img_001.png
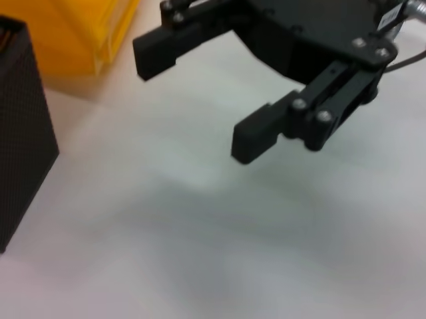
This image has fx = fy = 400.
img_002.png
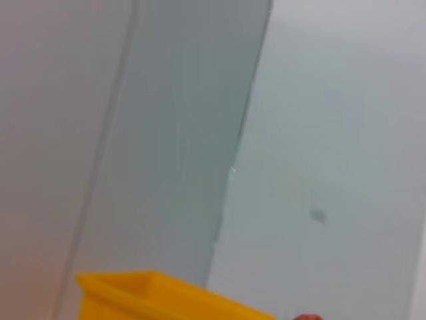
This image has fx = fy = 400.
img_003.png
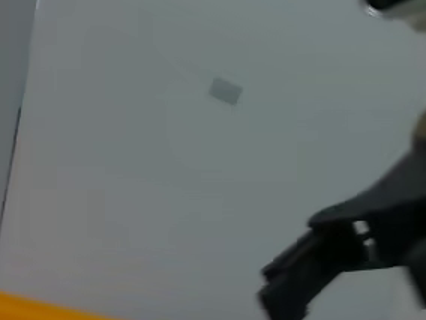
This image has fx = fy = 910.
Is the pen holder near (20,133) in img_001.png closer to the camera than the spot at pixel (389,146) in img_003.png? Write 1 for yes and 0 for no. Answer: 1
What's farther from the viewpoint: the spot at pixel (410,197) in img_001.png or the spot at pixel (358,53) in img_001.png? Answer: spot at pixel (410,197) in img_001.png
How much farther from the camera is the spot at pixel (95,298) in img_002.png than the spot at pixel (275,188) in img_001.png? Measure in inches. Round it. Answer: 6
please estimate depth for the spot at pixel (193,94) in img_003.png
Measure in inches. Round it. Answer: 36
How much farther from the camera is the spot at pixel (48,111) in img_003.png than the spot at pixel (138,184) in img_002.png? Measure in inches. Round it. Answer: 12
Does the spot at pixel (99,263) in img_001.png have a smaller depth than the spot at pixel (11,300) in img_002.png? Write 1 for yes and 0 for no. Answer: 1
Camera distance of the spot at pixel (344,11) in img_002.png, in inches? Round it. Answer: 36
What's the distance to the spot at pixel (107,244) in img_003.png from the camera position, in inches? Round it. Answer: 36
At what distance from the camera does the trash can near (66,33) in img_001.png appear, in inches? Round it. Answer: 9
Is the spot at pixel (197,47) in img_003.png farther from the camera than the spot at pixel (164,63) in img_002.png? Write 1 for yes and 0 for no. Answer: 1
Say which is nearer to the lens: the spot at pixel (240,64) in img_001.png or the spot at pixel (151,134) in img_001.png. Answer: spot at pixel (151,134) in img_001.png
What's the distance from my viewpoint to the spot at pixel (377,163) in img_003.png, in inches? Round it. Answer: 36
